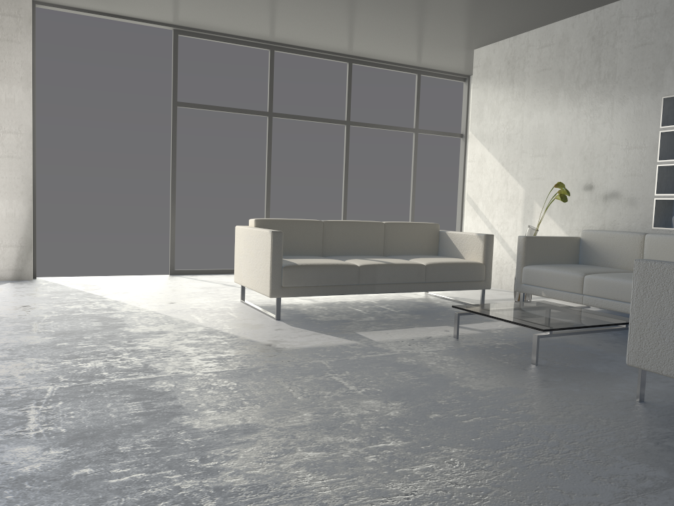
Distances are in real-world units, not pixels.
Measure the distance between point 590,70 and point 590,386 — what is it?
3.32 meters

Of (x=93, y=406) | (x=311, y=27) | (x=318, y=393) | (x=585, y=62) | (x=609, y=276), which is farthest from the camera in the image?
(x=311, y=27)

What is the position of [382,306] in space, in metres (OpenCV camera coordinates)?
(0.36, 0.42, 4.56)

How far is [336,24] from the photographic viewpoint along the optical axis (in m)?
5.58

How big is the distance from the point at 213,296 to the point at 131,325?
1220mm

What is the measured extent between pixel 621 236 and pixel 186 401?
356 centimetres

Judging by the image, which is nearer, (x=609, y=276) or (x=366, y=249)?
(x=609, y=276)

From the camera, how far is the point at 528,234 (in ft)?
16.2

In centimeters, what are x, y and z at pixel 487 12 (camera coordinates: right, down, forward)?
(131, -209, 508)

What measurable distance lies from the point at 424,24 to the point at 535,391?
4.04 meters

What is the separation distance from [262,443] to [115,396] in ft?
2.39

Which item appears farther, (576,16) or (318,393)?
(576,16)

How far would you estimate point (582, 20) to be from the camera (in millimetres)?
5013

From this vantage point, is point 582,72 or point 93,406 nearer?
point 93,406

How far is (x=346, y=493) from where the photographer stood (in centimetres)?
155

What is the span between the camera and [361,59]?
6.75 m

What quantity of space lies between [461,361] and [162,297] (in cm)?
261

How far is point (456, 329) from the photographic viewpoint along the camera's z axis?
3511 millimetres

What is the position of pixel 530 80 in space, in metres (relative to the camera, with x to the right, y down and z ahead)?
(1.84, -1.64, 5.55)

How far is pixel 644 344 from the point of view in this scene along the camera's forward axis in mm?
2320

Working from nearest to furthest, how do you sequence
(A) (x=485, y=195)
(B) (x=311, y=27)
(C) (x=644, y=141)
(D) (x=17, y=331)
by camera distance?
1. (D) (x=17, y=331)
2. (C) (x=644, y=141)
3. (B) (x=311, y=27)
4. (A) (x=485, y=195)

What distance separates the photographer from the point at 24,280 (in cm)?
527

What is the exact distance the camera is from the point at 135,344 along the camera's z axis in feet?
10.1
